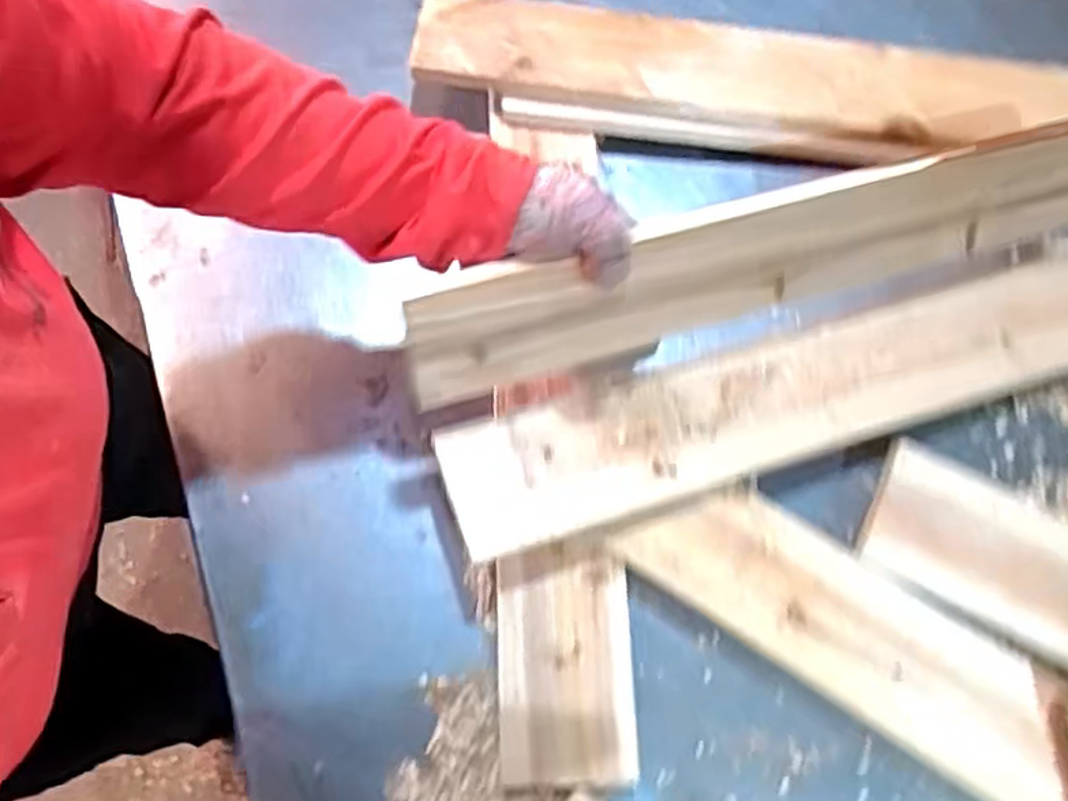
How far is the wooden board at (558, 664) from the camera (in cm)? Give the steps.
Edge pixels: (564, 542), (574, 788)
True span ≈ 14.7 cm
Apparent span = √((574 - 564)² + (788 - 542)²) = 246 px
Focal length ≈ 820 px
Depth = focal length × true span / apparent span = 820 × 14.7 / 246 = 49.0 cm
